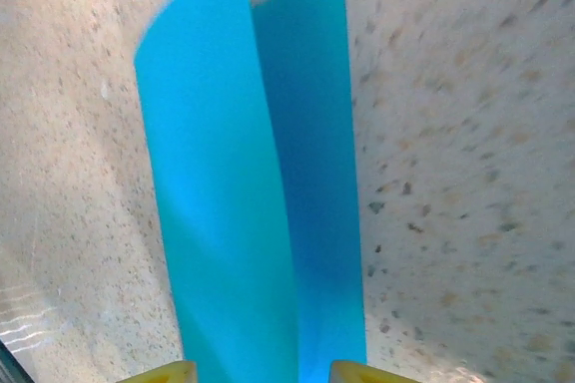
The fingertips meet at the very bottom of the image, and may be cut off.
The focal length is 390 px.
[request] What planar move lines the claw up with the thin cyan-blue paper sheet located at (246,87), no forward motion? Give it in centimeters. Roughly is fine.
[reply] 1 centimeter to the left, 6 centimeters up
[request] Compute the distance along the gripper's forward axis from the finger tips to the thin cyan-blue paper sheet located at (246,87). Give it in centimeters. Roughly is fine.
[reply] 7 centimeters
